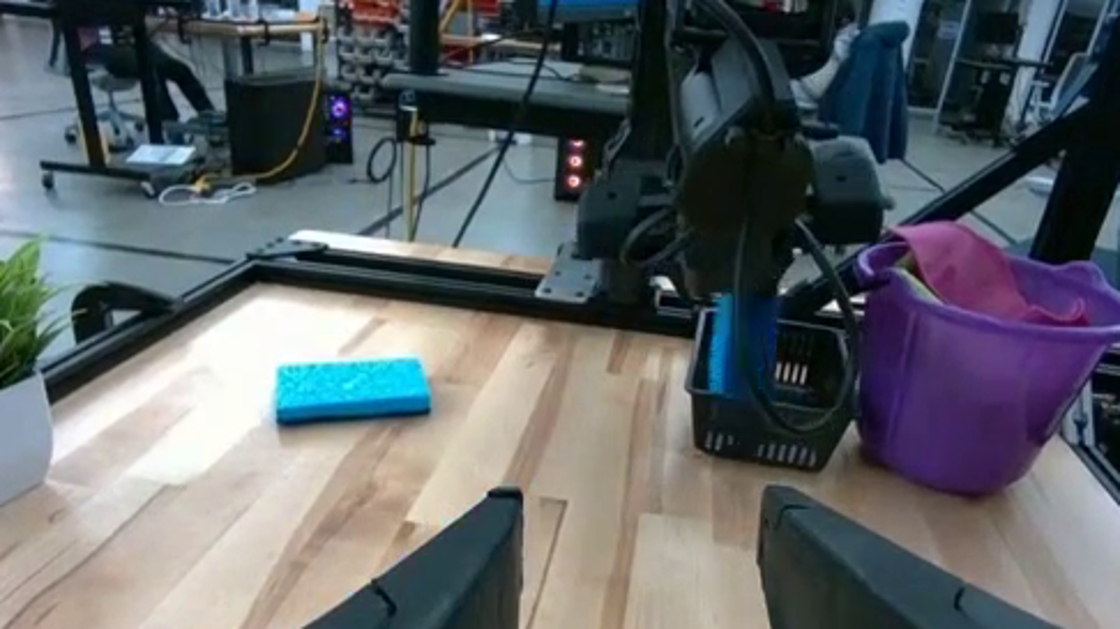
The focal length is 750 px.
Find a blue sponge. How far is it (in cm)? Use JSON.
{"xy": [356, 388], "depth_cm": 52.8}
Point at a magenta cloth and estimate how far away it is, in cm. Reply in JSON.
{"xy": [966, 273], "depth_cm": 50.9}
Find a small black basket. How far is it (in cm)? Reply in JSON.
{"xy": [736, 436], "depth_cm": 49.9}
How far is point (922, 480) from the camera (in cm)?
49.4
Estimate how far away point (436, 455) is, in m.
0.488
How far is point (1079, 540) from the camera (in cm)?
45.8
